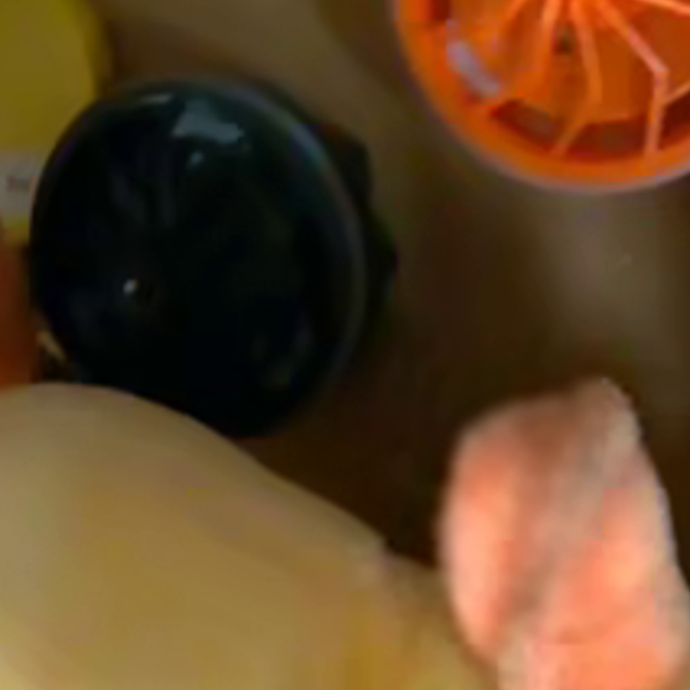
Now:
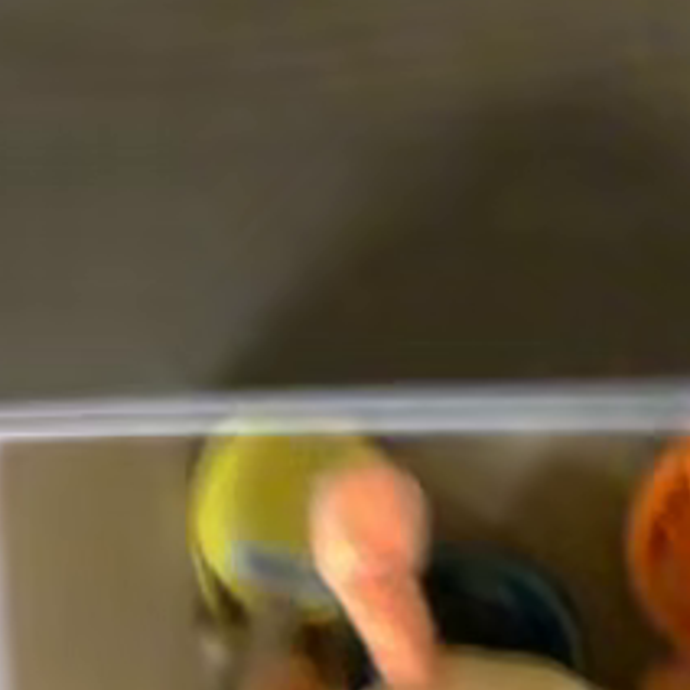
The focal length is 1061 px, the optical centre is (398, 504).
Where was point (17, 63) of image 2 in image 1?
out of view
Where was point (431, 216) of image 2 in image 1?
out of view
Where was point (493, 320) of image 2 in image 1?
out of view
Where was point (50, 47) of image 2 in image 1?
out of view
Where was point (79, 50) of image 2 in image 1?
out of view
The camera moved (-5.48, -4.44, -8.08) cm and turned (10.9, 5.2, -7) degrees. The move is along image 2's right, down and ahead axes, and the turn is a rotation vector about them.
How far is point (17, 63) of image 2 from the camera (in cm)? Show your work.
In image 1: out of view, so can't triangulate
Estimated depth ≈ 26.5 cm
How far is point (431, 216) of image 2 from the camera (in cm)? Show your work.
In image 1: out of view, so can't triangulate
Estimated depth ≈ 24.6 cm
